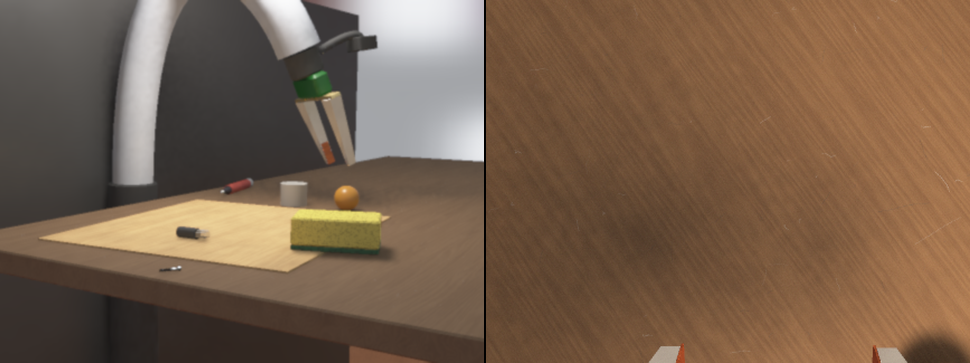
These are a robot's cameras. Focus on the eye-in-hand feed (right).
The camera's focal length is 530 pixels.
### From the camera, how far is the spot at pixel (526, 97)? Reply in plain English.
Judging by eye, the spot at pixel (526, 97) is 266 millimetres from the camera.

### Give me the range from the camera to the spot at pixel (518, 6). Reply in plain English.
The spot at pixel (518, 6) has a depth from the camera of 271 millimetres.

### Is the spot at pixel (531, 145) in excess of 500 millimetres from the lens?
No

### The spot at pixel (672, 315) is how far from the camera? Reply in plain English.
The camera sees the spot at pixel (672, 315) at a depth of 253 millimetres.

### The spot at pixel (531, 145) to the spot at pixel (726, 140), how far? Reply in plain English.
Straight-line distance, the spot at pixel (531, 145) to the spot at pixel (726, 140): 94 millimetres.

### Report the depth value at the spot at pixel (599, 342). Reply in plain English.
The distance between the camera and the spot at pixel (599, 342) comes out to 253 millimetres.

